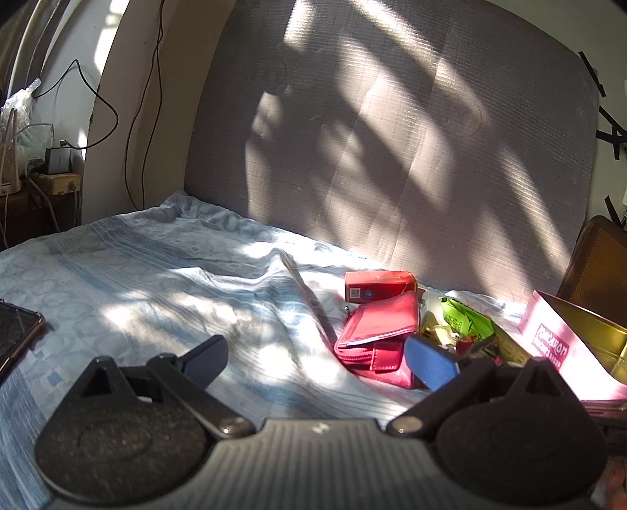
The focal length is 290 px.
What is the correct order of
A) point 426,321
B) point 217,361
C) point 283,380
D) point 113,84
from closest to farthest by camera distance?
point 217,361 < point 283,380 < point 426,321 < point 113,84

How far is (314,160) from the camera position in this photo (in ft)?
1.498

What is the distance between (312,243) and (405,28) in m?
0.409

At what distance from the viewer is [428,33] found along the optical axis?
337 millimetres

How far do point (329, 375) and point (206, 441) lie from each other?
0.155 m

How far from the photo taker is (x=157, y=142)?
0.490 metres

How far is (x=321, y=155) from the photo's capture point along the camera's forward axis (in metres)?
0.452

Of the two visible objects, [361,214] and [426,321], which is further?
[361,214]

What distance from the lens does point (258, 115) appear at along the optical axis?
1.464ft

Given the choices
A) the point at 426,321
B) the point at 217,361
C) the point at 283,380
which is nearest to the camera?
the point at 217,361

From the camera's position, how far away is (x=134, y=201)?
1.715 feet

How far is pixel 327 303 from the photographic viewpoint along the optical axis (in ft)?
1.016

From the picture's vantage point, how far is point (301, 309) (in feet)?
0.842

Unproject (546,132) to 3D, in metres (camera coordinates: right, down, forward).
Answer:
(0.385, -0.235, 0.347)

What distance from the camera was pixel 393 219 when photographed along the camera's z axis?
1.507ft

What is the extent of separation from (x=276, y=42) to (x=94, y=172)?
0.425 metres

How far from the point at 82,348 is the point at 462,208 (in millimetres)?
503

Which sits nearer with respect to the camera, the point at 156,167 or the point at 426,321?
the point at 426,321

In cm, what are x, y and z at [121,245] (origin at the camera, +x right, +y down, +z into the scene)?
(-25.1, -3.1, 30.6)

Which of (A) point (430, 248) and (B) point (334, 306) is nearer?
(B) point (334, 306)

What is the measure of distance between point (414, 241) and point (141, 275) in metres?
0.397

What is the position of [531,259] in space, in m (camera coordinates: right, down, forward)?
(0.371, -0.019, 0.419)

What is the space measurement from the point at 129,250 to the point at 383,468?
0.360 m
